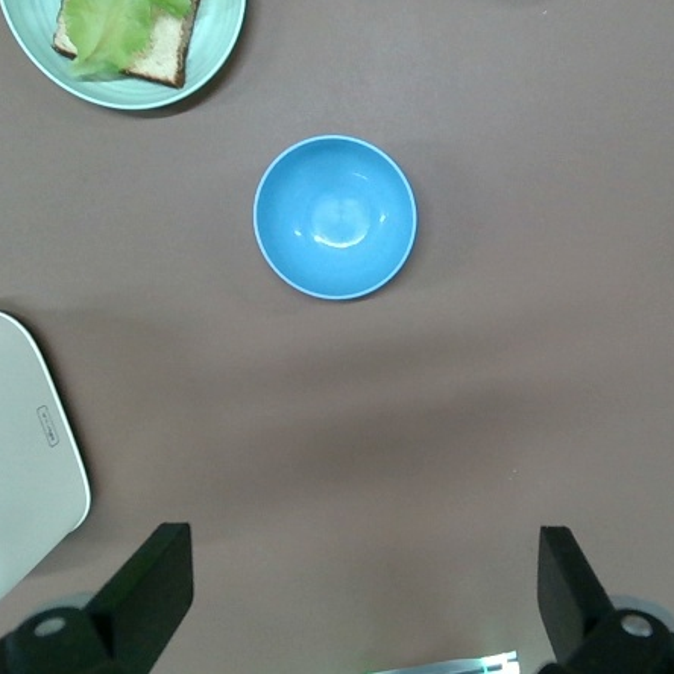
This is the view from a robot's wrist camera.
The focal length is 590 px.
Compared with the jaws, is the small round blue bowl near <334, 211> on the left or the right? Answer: left
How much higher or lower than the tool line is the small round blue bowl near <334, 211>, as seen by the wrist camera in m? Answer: up by 0.123
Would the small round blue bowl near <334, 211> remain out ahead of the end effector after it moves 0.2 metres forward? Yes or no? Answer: yes
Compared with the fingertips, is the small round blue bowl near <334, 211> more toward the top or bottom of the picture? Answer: top
